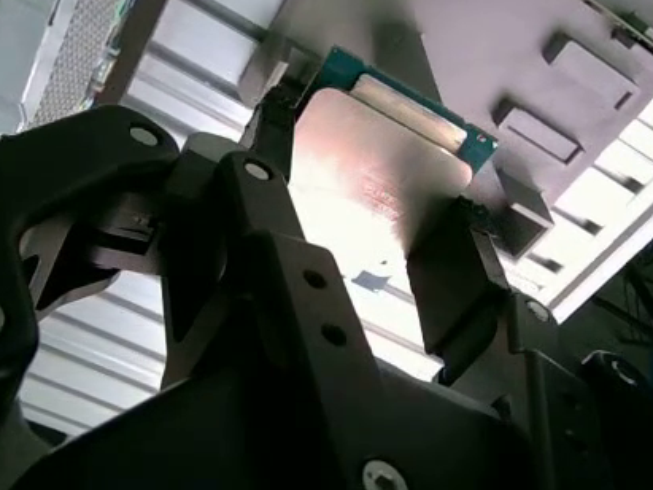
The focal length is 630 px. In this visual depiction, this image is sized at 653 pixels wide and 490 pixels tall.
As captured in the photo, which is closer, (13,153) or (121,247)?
(13,153)

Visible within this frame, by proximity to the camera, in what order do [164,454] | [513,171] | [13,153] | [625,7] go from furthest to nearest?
[513,171] → [625,7] → [13,153] → [164,454]

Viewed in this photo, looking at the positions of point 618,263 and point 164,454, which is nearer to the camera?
point 164,454

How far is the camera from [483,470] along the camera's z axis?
3.13 inches

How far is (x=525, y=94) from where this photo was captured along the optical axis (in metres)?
0.38

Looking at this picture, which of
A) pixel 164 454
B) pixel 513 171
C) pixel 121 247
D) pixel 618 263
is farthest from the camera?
pixel 618 263

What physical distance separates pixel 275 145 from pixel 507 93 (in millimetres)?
288

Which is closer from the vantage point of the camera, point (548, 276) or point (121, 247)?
point (121, 247)

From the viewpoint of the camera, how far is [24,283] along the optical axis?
0.07 metres

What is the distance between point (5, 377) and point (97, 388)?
52.6 cm

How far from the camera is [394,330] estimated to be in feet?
1.64

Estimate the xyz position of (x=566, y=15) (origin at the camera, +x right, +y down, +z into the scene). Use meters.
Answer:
(0.135, -0.129, 0.350)

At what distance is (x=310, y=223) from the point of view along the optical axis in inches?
5.94

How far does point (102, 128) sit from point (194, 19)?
0.936 feet

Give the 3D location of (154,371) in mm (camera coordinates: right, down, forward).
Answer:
(-145, 106, 534)

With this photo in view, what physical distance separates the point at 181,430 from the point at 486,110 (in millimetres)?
352

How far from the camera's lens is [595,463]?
0.08 m

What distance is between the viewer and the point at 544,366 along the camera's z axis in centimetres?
9.8

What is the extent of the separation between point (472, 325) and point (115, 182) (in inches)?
2.99

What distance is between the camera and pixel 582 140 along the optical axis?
1.296ft

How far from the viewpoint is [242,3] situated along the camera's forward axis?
1.165ft

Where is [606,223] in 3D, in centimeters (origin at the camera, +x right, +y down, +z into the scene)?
(19.5, -1.5, 44.1)

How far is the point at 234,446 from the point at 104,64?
0.32 m
